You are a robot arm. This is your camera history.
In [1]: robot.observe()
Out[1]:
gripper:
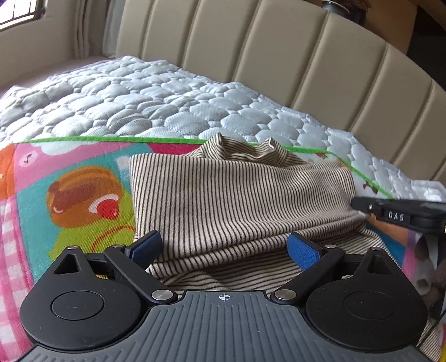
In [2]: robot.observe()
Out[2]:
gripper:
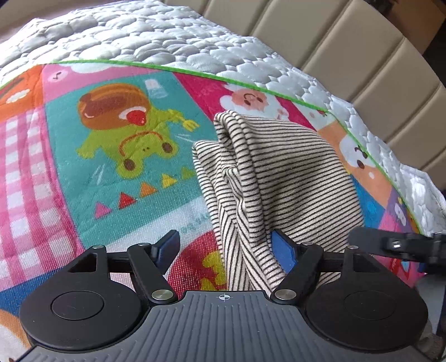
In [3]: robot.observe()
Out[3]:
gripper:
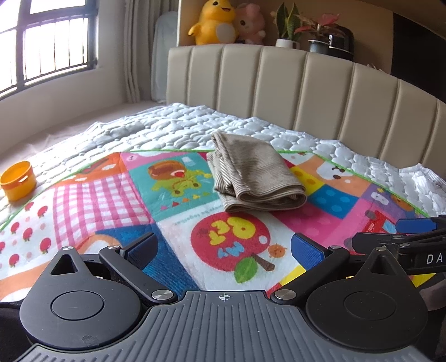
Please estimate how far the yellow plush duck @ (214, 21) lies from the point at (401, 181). 118.6cm.
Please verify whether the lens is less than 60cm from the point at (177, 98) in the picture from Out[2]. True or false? True.
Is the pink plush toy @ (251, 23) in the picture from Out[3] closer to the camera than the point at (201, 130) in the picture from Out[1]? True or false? False.
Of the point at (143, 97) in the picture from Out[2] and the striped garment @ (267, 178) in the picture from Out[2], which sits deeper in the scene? The point at (143, 97) in the picture from Out[2].
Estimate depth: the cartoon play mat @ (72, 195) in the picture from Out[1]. 17.9cm.
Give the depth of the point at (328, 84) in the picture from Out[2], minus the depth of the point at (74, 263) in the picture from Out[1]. 44.4cm.
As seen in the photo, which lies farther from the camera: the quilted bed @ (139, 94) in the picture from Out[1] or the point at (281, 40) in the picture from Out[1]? The point at (281, 40) in the picture from Out[1].
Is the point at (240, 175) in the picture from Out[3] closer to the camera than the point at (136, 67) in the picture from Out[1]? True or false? True.
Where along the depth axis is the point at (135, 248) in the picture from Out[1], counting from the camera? 10.2cm.
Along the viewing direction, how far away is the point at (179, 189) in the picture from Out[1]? 17.1cm.
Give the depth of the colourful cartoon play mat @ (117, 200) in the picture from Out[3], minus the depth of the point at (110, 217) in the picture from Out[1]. 18.9cm.
